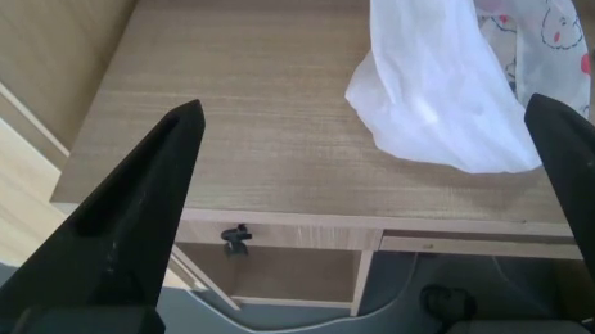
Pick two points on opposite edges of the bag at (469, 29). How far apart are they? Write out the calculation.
Physical size ≈ 21.6 cm
Endpoints: (370, 5), (587, 59)
Apparent size = √((587 − 370)² + (59 − 5)²) = 224 px
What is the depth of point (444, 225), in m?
0.383
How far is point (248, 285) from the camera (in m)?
0.910
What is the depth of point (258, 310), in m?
1.001
